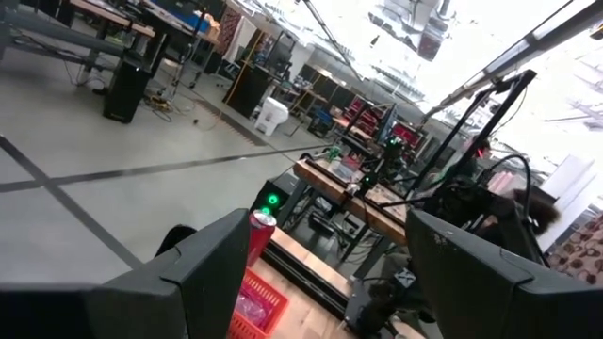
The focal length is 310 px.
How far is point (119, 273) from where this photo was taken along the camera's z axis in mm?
1525

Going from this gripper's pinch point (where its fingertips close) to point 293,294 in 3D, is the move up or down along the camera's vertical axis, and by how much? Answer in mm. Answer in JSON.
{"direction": "down", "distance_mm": 257}

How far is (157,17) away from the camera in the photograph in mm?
3605

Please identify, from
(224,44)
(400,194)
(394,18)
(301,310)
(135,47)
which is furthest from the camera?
(224,44)

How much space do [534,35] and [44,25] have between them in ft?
13.015

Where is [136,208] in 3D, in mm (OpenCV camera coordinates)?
(-1120, 245, 2033)

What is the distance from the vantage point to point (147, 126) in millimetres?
3256

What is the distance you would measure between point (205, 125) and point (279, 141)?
1.625 meters

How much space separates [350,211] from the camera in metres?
1.711

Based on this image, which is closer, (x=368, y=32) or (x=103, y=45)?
(x=103, y=45)

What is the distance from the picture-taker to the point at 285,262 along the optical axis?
0.759m

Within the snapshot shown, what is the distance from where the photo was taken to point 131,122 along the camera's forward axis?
3116 millimetres

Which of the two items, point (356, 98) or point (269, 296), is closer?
point (269, 296)

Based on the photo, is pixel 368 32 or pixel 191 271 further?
pixel 368 32

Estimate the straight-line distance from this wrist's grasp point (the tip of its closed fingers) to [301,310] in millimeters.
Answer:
613

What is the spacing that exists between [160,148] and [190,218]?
1096mm

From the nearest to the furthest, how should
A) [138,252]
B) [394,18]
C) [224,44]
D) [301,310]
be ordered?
[301,310] < [138,252] < [394,18] < [224,44]

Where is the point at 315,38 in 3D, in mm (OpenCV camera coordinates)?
(207, -2355, 5351)

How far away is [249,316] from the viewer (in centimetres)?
49.7

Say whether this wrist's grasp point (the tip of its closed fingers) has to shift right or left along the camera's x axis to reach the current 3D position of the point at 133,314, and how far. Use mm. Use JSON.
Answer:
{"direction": "left", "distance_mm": 36}

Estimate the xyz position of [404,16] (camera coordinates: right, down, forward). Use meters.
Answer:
(1.584, -2.433, 4.738)

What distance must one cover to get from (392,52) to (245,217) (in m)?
5.555

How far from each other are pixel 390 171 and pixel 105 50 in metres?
3.178

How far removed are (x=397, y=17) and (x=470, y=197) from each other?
16.668 ft

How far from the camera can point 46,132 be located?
7.271ft

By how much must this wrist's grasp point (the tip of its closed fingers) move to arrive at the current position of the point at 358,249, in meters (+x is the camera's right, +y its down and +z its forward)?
(0.541, 0.752, 2.942)

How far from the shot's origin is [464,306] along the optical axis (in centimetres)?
7.4
